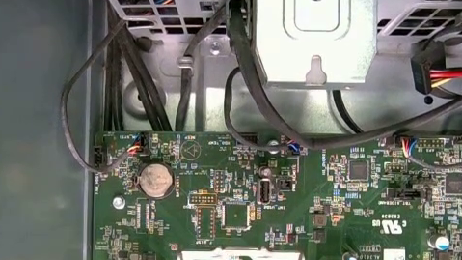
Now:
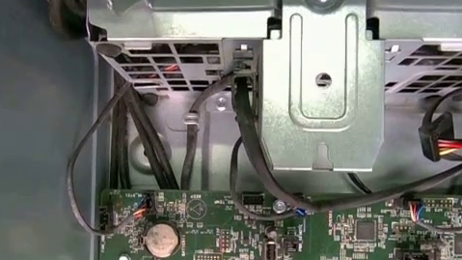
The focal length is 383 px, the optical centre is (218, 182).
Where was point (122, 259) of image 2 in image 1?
[116, 201]
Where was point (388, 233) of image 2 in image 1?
[380, 173]
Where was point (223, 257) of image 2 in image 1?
[217, 198]
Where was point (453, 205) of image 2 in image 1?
[445, 145]
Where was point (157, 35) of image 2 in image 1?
out of view
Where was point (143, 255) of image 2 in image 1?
[137, 197]
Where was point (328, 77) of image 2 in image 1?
out of view
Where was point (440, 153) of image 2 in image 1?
[431, 85]
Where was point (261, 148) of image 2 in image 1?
[256, 66]
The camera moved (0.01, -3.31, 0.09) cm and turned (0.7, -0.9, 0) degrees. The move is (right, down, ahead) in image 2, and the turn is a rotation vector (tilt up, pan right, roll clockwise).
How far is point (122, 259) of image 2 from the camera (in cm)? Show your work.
In image 1: (116, 201)
Lens distortion: small
With the camera's turn undone = (116, 201) rotated by (-0.7, 0.9, 0) degrees = (122, 206)
Shift in y = 206 − 259 = -53 px
Pixels from centre = 206 − 182 = 24 px
Depth = (focal length × move down − pixels from centre × move ahead) / shift = (383 × (-3.31) − 24 × 0.09) / (-53) = (-1267.73 − 2.16) / (-53) = -1269.89 / (-53) = 24.0 cm
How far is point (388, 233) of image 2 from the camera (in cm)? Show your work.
In image 1: (380, 173)
Lens distortion: small
With the camera's turn undone = (380, 173) rotated by (-0.7, 0.9, 0) degrees = (387, 178)
Shift in y = 178 − 233 = -55 px
Pixels from centre = 178 − 182 = -4 px
Depth = (focal length × move down − pixels from centre × move ahead) / shift = (383 × (-3.31) − (-4) × 0.09) / (-55) = (-1267.73 − (-0.36)) / (-55) = -1267.37 / (-55) = 23.0 cm
